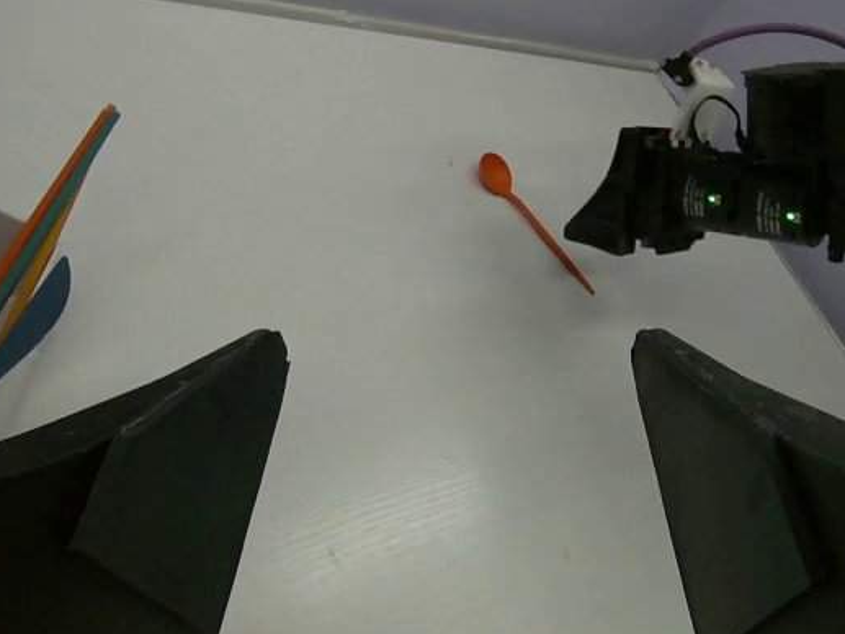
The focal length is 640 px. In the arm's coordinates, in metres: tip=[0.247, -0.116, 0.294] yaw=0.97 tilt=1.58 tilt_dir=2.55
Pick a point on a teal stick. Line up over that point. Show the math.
Teal stick: pixel (18, 267)
Where the gripper would land: (246, 596)
Offset right in the picture ≈ -0.154 m
Offset up in the picture ≈ 0.121 m
Picture right, in the arm's axes = (cos(yaw), sin(yaw)) = (cos(0.97), sin(0.97)) = (0.565, 0.825)
Picture up, in the arm's axes = (-sin(yaw), cos(yaw)) = (-0.825, 0.565)
Move = offset right × picture right + offset up × picture up = -0.154 × (0.565, 0.825) + 0.121 × (-0.825, 0.565) = (-0.187, -0.059) m
New position = tip + move = (0.247, -0.116) + (-0.187, -0.059) = (0.060, -0.175) m
Distance to move = √((-0.187)² + (-0.059)²) = 0.196 m
Lined up already (within 0.02 m)? 0.196 ≥ 0.02, so no
